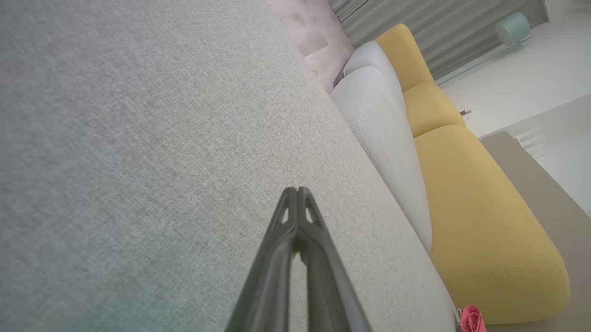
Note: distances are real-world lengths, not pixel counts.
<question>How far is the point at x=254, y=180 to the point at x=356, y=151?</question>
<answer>Around 0.240 meters.</answer>
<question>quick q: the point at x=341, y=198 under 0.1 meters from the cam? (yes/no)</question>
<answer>No.</answer>
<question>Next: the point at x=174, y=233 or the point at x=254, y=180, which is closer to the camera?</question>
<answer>The point at x=174, y=233.</answer>
